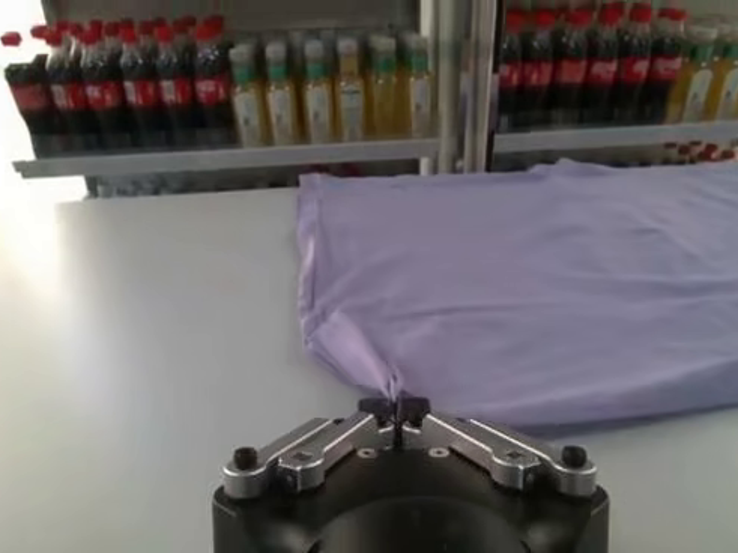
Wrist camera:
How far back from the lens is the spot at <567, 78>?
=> ~1.066 metres
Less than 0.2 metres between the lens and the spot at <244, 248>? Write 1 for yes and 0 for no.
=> 0
